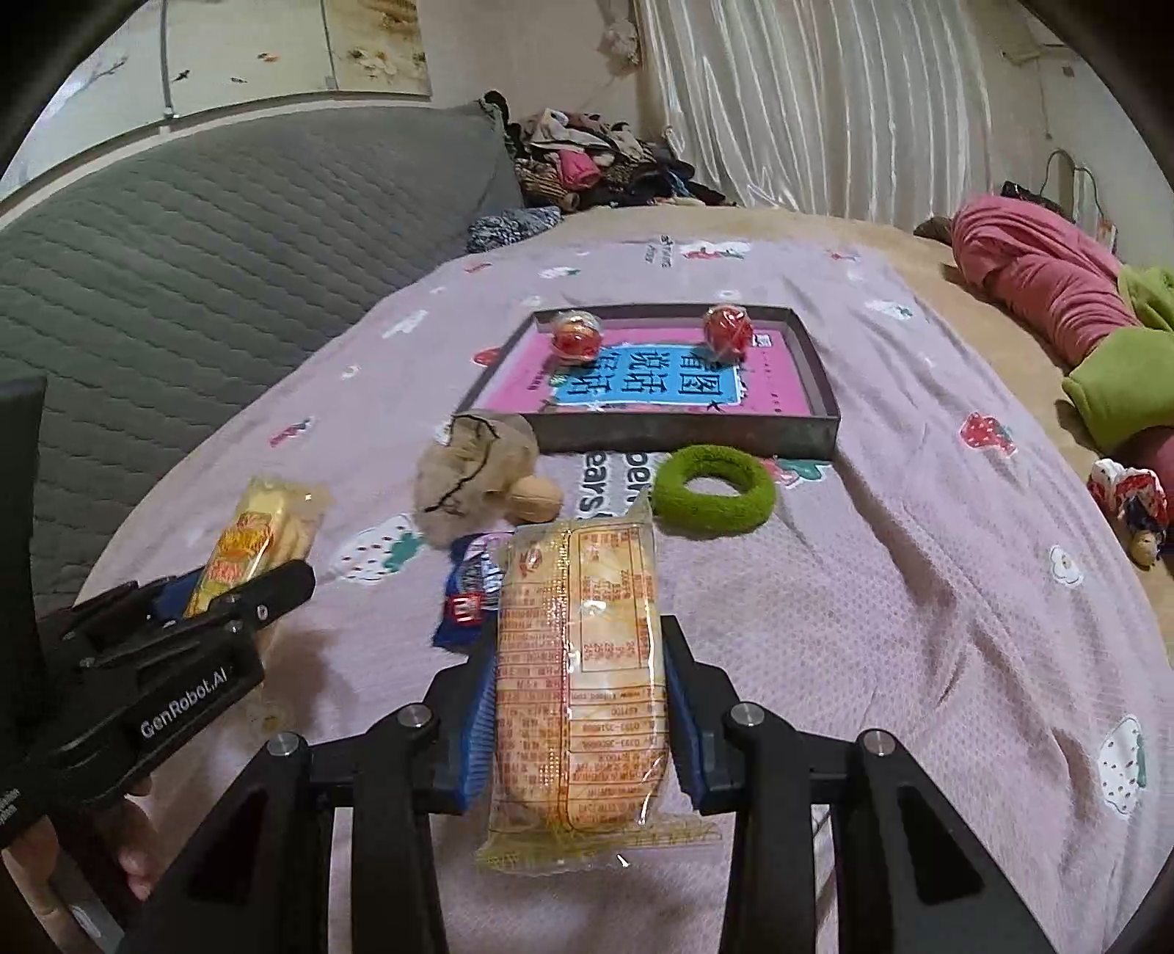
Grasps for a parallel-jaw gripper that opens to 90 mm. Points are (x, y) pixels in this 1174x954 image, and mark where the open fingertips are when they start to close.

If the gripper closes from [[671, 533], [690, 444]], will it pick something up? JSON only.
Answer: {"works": true}

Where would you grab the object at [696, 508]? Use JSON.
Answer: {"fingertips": [[644, 486], [785, 493]]}

